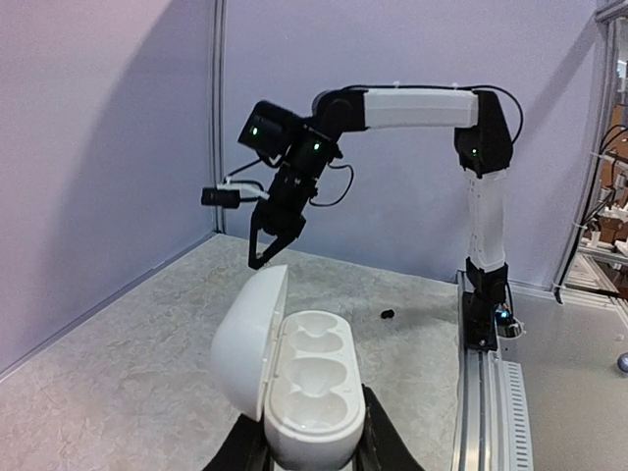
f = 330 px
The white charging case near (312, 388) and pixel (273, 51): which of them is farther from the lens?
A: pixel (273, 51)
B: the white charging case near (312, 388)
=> A: pixel (273, 51)
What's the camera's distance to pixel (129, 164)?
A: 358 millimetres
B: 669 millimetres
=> B: 669 millimetres
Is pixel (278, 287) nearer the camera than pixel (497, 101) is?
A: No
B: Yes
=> B: Yes
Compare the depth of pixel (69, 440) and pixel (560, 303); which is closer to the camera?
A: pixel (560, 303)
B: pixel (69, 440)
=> B: pixel (69, 440)
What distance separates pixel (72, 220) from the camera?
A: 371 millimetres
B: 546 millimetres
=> B: 546 millimetres
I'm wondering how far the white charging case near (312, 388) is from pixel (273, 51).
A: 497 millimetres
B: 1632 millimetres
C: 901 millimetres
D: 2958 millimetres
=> C: 901 millimetres
